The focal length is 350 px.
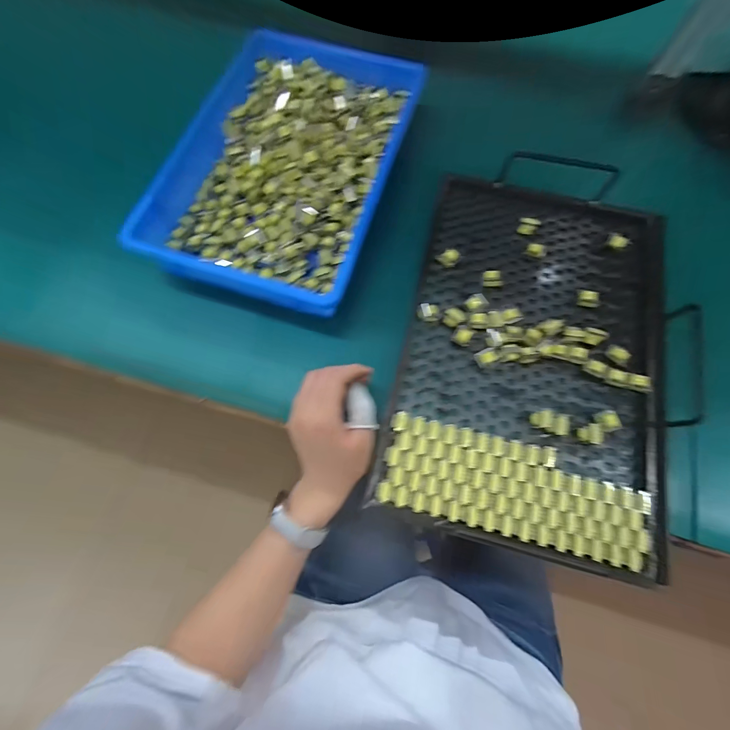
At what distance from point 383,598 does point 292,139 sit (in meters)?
0.565

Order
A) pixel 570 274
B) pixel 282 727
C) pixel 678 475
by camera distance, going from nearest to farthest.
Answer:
pixel 282 727
pixel 678 475
pixel 570 274

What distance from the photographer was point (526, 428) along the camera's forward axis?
36.2 cm

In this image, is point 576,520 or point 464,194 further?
point 464,194

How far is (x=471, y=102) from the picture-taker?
52.6 centimetres

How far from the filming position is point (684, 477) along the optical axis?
1.150 ft

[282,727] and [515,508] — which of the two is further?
[515,508]

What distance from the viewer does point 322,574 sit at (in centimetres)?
41.3

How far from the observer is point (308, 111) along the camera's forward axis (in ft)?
1.432

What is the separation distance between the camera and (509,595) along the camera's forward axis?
485 mm

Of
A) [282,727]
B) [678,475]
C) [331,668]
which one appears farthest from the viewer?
[678,475]

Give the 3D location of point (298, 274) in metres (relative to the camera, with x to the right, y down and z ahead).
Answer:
(-0.078, -0.104, 0.401)

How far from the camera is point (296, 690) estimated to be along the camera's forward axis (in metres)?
0.282

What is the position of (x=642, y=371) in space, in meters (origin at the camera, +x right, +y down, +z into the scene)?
(0.306, 0.007, 0.382)

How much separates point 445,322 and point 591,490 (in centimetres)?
21.9

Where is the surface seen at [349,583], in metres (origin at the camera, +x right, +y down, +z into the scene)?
(-0.018, 0.258, 0.409)

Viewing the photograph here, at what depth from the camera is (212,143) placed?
452 millimetres

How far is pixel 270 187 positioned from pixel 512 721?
0.611 m

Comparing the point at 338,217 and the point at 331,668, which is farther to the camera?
the point at 338,217

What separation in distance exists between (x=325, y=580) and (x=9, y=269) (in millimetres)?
797

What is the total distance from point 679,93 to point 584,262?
1.171 ft

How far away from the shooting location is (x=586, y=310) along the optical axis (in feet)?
1.332

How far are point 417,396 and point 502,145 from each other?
45.4 cm
